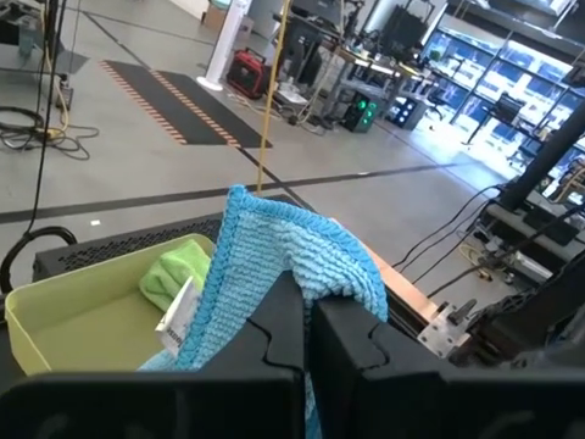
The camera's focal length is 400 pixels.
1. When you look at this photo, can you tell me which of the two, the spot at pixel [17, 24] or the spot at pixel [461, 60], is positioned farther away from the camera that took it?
the spot at pixel [461, 60]
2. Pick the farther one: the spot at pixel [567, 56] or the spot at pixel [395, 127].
the spot at pixel [395, 127]
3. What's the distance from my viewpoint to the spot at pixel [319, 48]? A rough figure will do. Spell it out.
four hundred forty-three centimetres
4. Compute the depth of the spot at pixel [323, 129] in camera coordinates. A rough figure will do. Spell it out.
four hundred sixty-seven centimetres
